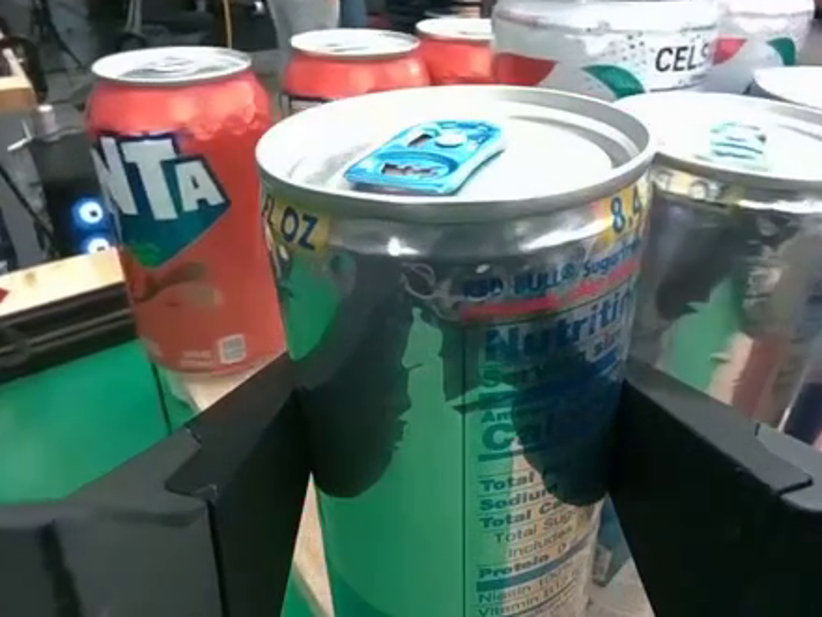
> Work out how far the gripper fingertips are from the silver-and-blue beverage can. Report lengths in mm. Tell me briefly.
Estimated at 45 mm.
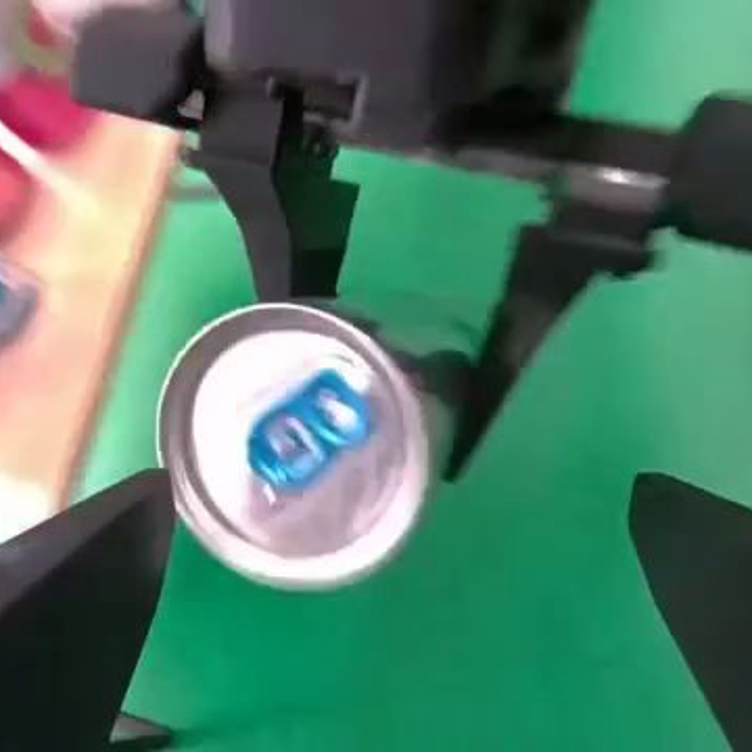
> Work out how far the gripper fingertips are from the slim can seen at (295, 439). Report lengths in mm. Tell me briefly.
Estimated at 28 mm.
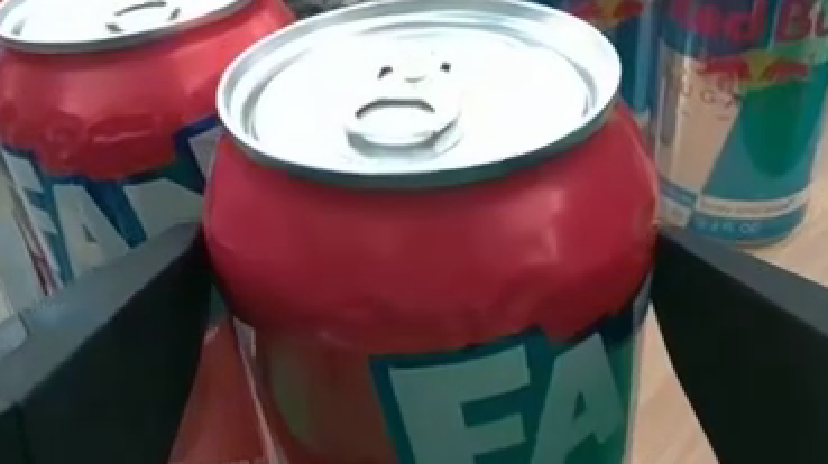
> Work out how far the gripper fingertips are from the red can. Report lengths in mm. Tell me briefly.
Estimated at 31 mm.
